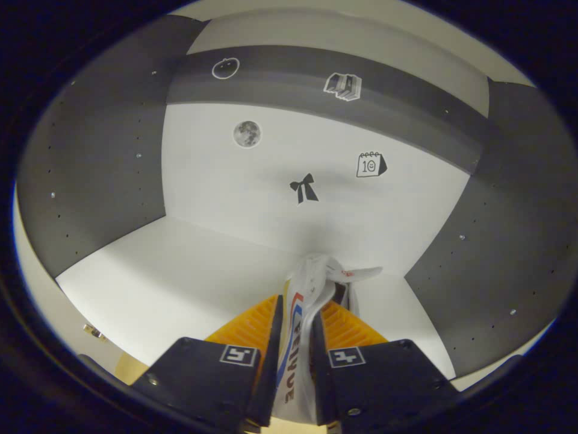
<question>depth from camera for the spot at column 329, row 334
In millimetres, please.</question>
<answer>86 millimetres.</answer>
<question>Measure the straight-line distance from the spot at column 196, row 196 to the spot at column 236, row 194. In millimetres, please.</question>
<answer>78 millimetres.</answer>
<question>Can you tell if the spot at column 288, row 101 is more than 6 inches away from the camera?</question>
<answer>Yes.</answer>
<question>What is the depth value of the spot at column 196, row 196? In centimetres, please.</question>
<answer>29.7 centimetres.</answer>
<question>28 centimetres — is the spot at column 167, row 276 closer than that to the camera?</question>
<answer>Yes.</answer>
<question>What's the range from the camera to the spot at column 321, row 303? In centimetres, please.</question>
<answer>11.4 centimetres.</answer>
